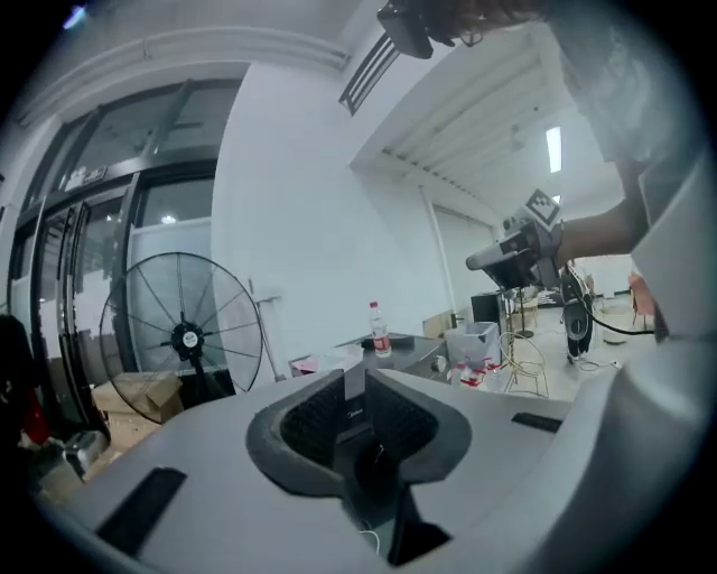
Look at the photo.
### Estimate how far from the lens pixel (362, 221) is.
about 144 cm

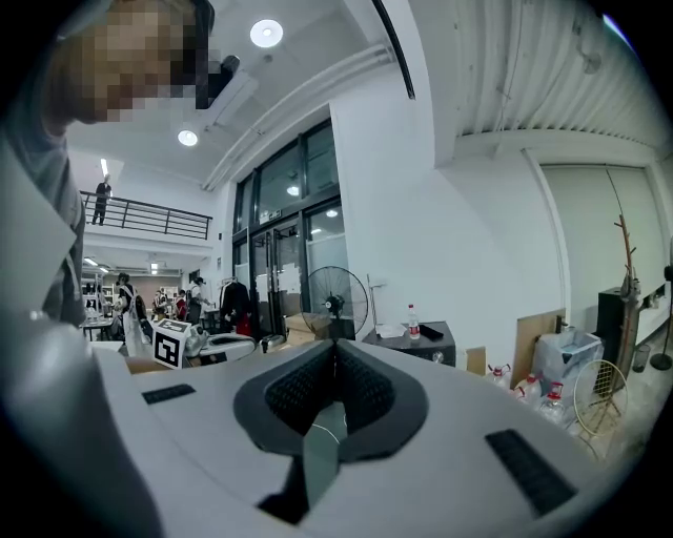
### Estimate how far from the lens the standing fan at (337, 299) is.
about 164 cm

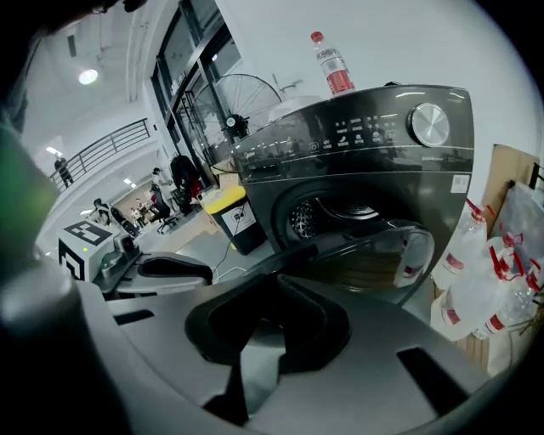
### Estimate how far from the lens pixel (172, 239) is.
about 220 cm

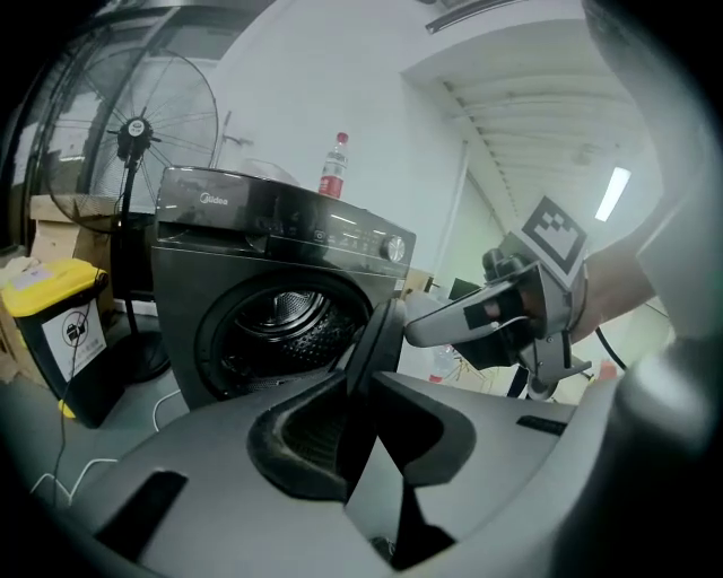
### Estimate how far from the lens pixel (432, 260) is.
about 180 cm

